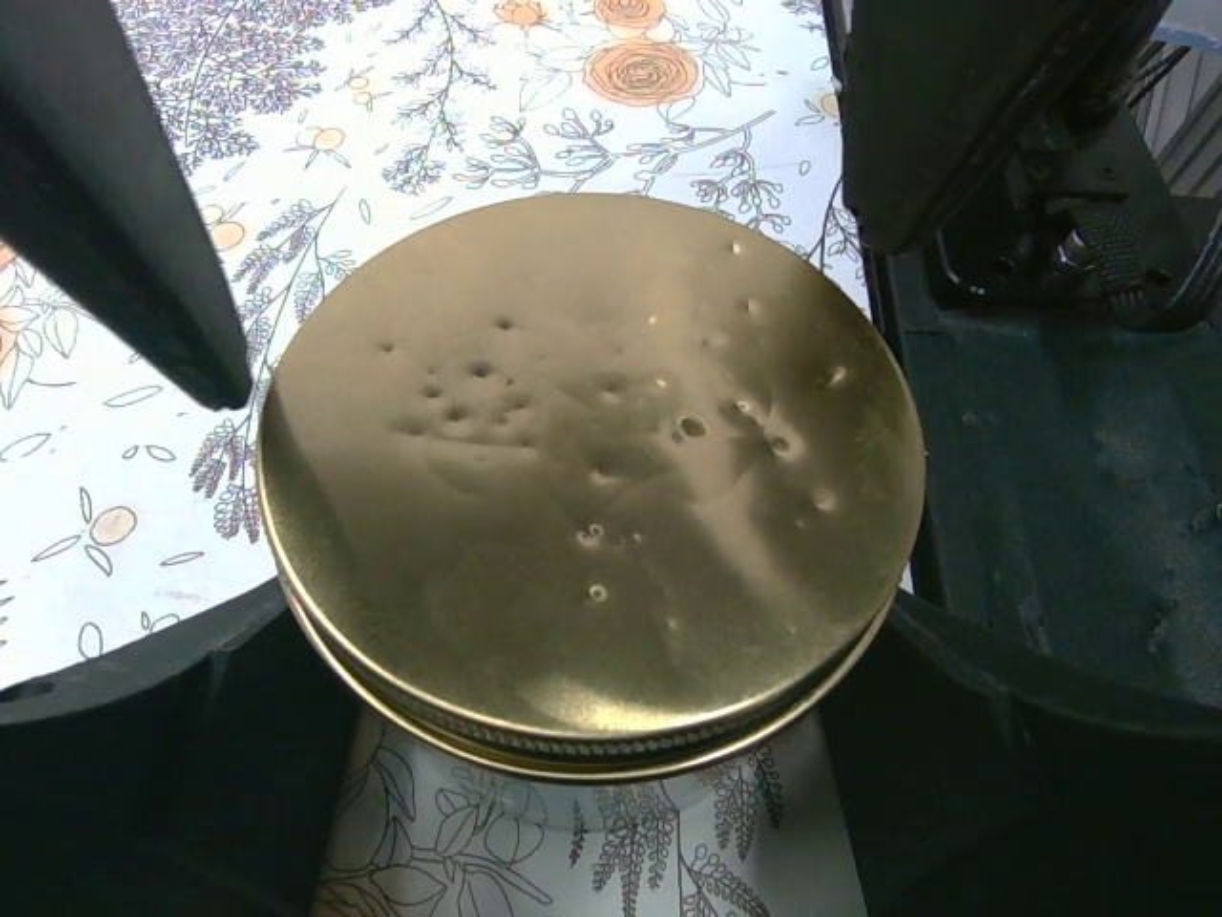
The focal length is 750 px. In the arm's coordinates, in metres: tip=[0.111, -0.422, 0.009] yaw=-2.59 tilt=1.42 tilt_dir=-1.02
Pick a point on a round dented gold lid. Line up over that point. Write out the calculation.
Round dented gold lid: at (592, 457)
Going straight down, the gripper lands at: (589, 556)
Gap right in the image ≈ -0.001 m
Gap up in the image ≈ -0.013 m (measured in the arm's xy plane; from this camera angle, the point appears above the landing spot)
Image right, in the arm's axes = (cos(yaw), sin(yaw)) = (cos(-2.59), sin(-2.59)) = (-0.852, -0.524)
Image up, in the arm's axes = (-sin(yaw), cos(yaw)) = (0.524, -0.852)
Move = gap right × image right + gap up × image up = -0.001 × (-0.852, -0.524) + (-0.013) × (0.524, -0.852) = (-0.006, 0.012) m
New position = tip + move = (0.111, -0.422) + (-0.006, 0.012) = (0.105, -0.410) m
Distance to move = √((-0.006)² + 0.012²) = 0.013 m
Lined up before the move (within 0.02 m)? 0.013 < 0.02, so yes
